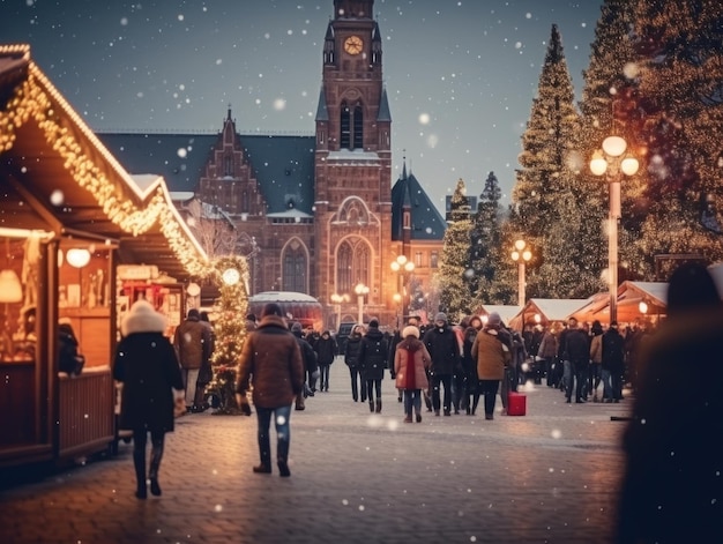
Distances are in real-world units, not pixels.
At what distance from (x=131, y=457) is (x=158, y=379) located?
12.9ft

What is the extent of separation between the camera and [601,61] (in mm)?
52062

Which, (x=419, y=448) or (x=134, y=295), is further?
(x=134, y=295)

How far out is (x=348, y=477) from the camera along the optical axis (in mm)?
12180

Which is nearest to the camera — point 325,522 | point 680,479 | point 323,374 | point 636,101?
point 680,479

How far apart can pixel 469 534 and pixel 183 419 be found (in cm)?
1216

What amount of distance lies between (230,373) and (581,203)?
3380cm

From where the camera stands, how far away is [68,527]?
9.06 meters

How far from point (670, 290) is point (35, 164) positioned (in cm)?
819

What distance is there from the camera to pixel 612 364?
2583 centimetres

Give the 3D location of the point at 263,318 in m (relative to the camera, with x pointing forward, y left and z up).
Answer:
(12.58, 0.99, -0.47)

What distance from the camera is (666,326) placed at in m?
6.01

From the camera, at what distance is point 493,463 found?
13.5 metres

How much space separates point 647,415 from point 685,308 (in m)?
0.54

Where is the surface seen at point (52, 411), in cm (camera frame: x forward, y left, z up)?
(1250, 312, -141)

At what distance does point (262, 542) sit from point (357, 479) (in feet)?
12.2

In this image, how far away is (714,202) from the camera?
31.9 meters

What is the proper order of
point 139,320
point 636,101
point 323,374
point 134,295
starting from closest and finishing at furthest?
point 139,320 < point 134,295 < point 323,374 < point 636,101

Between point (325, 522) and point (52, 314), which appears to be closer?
point (325, 522)

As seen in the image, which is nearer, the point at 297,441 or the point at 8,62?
the point at 8,62

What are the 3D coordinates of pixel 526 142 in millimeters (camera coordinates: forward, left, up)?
(66062, -8774, 6896)

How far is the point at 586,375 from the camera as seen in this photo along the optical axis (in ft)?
88.3

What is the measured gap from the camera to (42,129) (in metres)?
11.8
